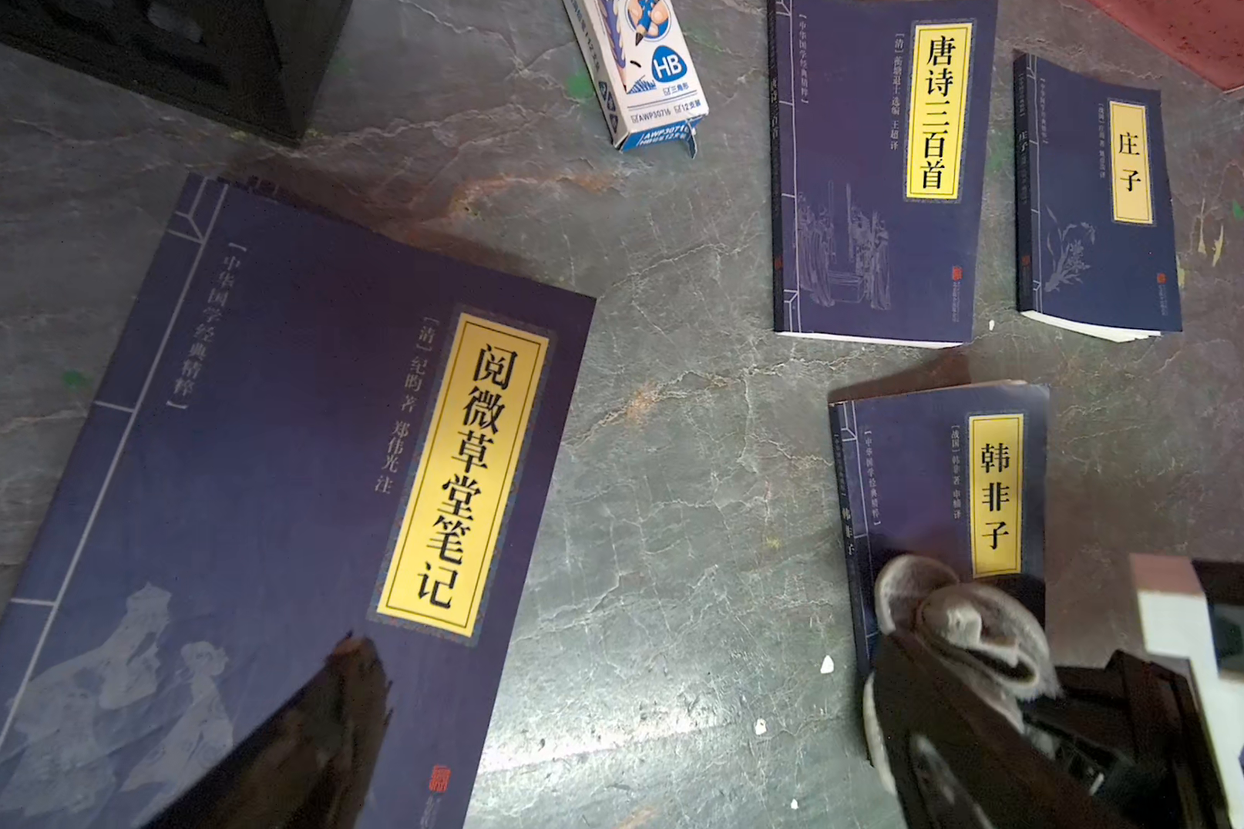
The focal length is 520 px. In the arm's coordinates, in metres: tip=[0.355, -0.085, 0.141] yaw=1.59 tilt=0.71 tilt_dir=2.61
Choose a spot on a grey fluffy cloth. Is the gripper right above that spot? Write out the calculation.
Grey fluffy cloth: pixel (987, 638)
Spot straight below the gripper: (528, 565)
Offset right in the picture ≈ 0.227 m
Offset up in the picture ≈ -0.053 m
Picture right, in the arm's axes = (cos(yaw), sin(yaw)) = (cos(1.59), sin(1.59)) = (-0.019, 1.000)
Picture up, in the arm's axes = (-sin(yaw), cos(yaw)) = (-1.000, -0.019)
Move = offset right × picture right + offset up × picture up = 0.227 × (-0.019, 1.000) + (-0.053) × (-1.000, -0.019) = (0.049, 0.228) m
Target = tip + move = (0.355, -0.085) + (0.049, 0.228) = (0.404, 0.143) m
Distance to move = √(0.049² + 0.228²) = 0.233 m
Lined up (within 0.02 m)? 0.233 ≥ 0.02, so no
